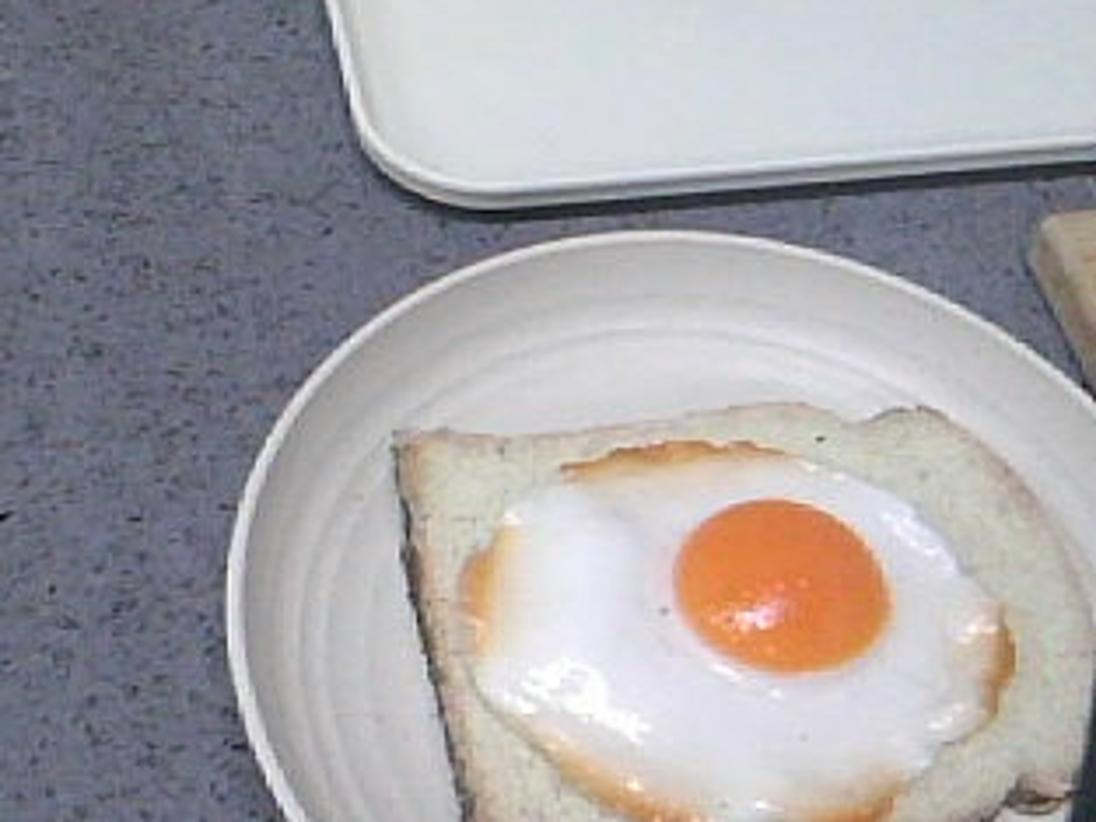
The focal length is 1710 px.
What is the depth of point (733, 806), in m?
0.31
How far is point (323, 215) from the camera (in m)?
0.43
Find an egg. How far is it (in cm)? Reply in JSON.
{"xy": [733, 634], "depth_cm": 32.5}
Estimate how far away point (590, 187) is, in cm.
42.8
